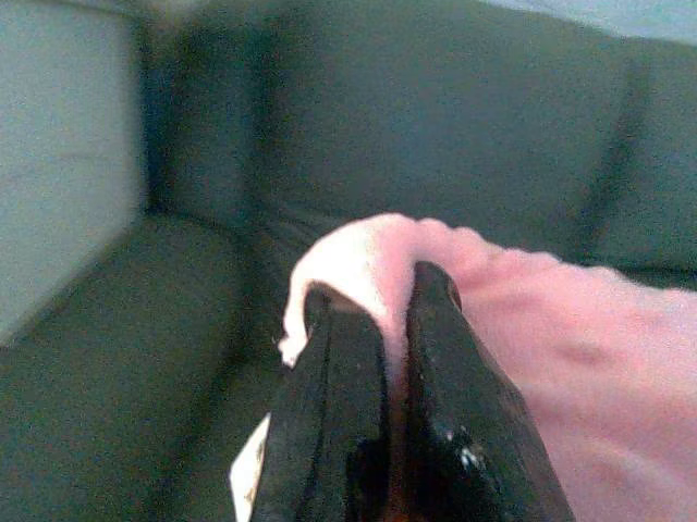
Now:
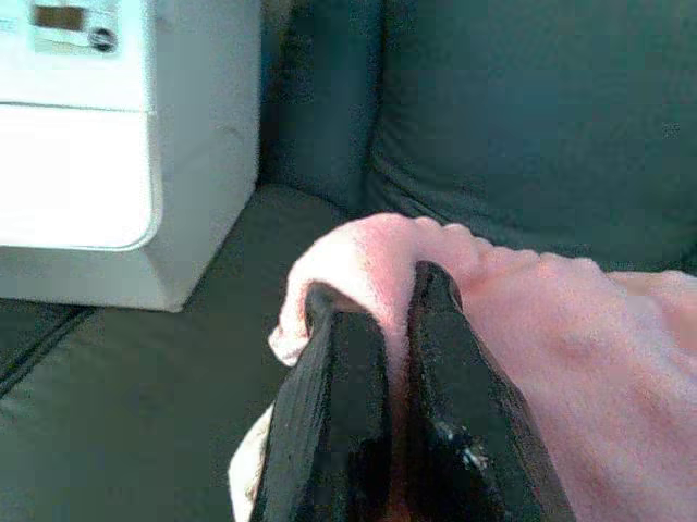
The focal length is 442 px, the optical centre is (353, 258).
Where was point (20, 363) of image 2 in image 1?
out of view
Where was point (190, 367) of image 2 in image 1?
[24, 399]
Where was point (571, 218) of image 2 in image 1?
hidden
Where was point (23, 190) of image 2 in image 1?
out of view
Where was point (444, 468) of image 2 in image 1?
on the gripper
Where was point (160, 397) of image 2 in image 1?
out of view
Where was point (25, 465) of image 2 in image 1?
out of view
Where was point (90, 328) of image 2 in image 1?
out of view
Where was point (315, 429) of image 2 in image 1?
on the gripper
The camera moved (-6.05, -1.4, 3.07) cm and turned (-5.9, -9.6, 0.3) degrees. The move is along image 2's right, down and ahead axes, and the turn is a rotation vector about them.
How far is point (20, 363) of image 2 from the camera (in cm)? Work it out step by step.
Match in image 1: out of view, so can't triangulate
Estimated depth ≈ 32.6 cm
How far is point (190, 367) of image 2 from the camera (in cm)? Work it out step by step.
Match in image 1: (24, 399)
Lens distortion: small
With the camera's turn undone = (24, 399) rotated by (5.9, 9.6, -0.3) degrees = (134, 340)
Shift in x = 134 − 190 = -56 px
Pixels from centre = 134 − 353 = -219 px
Depth = (focal length × move right − pixels from centre × move ahead) ÷ shift = (442 × (-6.05) − (-219) × 3.07) ÷ (-56) = (-2674.1 − (-672.33)) ÷ (-56) = -2001.77 ÷ (-56) = 35.7 cm
